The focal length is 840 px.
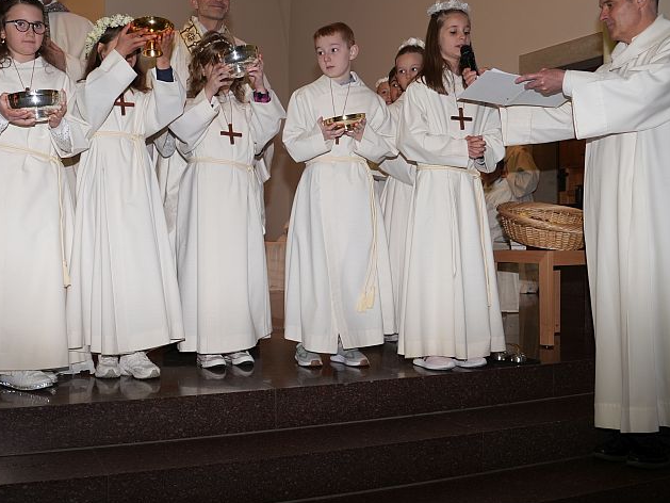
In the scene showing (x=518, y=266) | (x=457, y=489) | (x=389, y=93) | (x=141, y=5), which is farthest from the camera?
(x=141, y=5)

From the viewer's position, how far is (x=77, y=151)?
4043 mm

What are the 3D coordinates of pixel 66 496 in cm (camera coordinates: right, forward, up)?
(-101, 311, -92)

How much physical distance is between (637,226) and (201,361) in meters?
2.34

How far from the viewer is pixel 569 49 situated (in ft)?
28.8

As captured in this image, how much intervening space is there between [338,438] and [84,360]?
1.48 meters

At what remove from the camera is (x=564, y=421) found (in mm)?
4204

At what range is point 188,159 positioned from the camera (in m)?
4.75

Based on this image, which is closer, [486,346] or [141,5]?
[486,346]

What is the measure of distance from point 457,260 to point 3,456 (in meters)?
2.55

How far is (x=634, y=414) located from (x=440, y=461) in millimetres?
944

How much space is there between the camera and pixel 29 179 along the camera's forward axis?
3920 millimetres

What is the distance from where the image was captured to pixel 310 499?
139 inches

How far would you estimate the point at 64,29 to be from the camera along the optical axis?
19.4 ft

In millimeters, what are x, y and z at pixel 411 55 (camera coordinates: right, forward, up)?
(498, 5547, 1283)

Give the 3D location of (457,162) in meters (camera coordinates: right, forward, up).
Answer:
(0.67, 4.70, 0.49)

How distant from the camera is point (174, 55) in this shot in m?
4.76

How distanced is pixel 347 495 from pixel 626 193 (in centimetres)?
194

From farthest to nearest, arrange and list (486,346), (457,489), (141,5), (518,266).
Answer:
(141,5), (518,266), (486,346), (457,489)

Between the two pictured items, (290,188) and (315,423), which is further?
(290,188)

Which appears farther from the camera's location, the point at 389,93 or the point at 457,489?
the point at 389,93

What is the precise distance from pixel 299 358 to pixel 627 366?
5.62ft

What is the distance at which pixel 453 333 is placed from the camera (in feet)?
15.1
